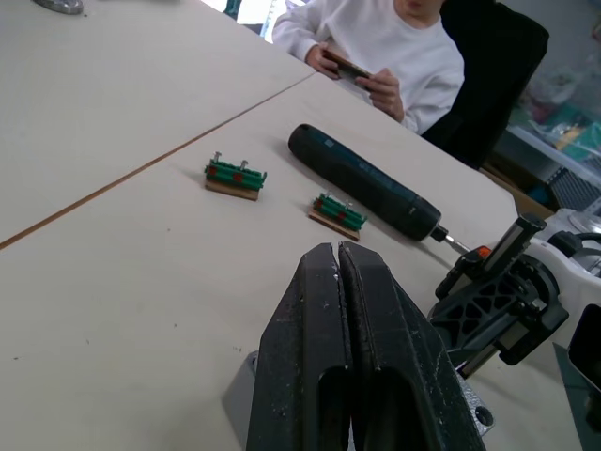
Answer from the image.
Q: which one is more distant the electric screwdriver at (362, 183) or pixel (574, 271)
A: Farther: the electric screwdriver at (362, 183)
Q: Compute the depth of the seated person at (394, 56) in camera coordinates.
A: I'd say 905 millimeters.
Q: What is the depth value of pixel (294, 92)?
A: Pixel (294, 92) sits about 509 millimeters away.
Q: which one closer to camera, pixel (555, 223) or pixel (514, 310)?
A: Going with pixel (514, 310).
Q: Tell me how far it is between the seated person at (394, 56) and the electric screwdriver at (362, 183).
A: ~682 millimeters
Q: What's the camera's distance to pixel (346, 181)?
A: Somewhere near 365 millimeters.
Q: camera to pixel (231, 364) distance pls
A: 194 millimeters.
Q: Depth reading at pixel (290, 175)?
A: Somewhere near 352 millimeters.
